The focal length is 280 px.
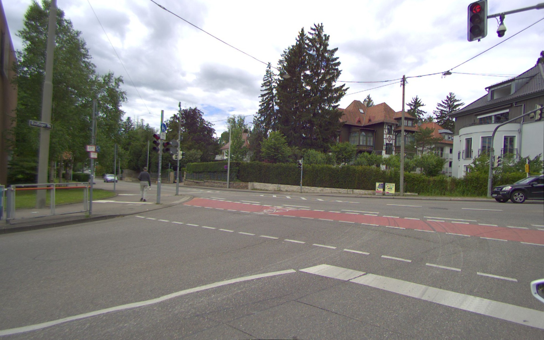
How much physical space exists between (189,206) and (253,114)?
51.2m

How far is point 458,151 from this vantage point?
3431 cm

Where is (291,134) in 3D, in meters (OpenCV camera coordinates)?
(2.52, -5.17, 40.32)

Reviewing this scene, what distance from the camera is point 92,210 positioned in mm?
9749

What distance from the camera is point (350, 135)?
53965 millimetres

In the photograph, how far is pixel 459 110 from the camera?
123ft

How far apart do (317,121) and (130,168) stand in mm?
56672

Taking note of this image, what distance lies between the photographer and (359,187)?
87.6 feet

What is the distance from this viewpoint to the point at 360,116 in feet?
187

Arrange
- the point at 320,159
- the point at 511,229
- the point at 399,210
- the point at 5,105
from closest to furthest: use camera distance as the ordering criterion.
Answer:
the point at 511,229 → the point at 399,210 → the point at 5,105 → the point at 320,159

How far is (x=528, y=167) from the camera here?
2603 cm

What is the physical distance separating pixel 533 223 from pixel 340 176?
63.7 ft

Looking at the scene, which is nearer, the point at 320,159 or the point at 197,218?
the point at 197,218

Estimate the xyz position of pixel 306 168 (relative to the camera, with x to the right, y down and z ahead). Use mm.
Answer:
(3465, -384, 29684)

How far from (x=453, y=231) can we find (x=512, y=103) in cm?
3324

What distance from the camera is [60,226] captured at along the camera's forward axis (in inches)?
306

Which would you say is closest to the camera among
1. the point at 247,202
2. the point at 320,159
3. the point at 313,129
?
the point at 247,202

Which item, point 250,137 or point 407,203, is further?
point 250,137

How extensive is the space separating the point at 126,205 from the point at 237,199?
5.19m

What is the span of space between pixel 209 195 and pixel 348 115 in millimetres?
44889

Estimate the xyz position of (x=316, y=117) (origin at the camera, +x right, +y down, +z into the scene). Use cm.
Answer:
(624, -778, 4154)

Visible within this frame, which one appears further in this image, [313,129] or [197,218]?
[313,129]

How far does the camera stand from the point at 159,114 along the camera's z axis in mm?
13089
